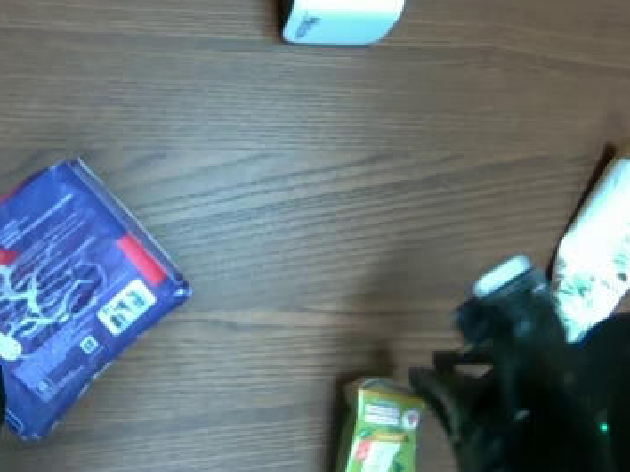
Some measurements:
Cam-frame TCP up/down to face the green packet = down
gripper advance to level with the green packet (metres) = 0.209
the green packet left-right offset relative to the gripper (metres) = 0.062 right
